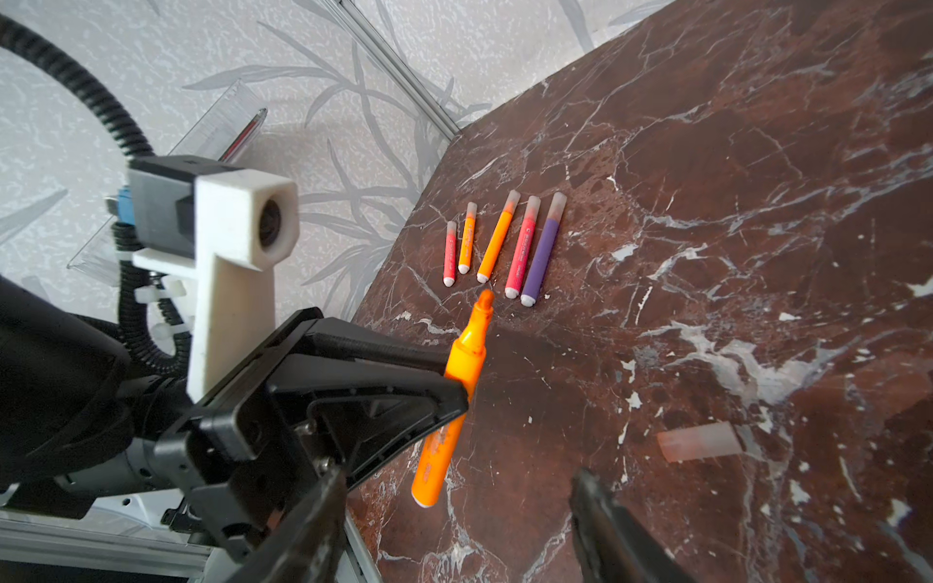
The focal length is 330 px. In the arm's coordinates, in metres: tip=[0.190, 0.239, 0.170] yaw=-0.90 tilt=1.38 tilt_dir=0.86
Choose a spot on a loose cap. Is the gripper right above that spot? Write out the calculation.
Loose cap: at (698, 440)
Going straight down, the gripper lands at: (665, 567)
Gap right in the picture ≈ 0.044 m
Gap up in the picture ≈ 0.044 m
Picture right, in the arm's axes = (cos(yaw), sin(yaw)) = (cos(-0.90), sin(-0.90)) = (0.622, -0.783)
Picture up, in the arm's axes = (-sin(yaw), cos(yaw)) = (0.783, 0.622)
Move = gap right · picture right + gap up · picture up = 0.044 · (0.622, -0.783) + 0.044 · (0.783, 0.622) = (0.062, -0.007) m
Target = tip + move = (0.190, 0.239) + (0.062, -0.007) = (0.252, 0.232) m
Distance to move = √(0.062² + (-0.007)²) = 0.062 m
Lined up (within 0.02 m)? 0.062 ≥ 0.02, so no
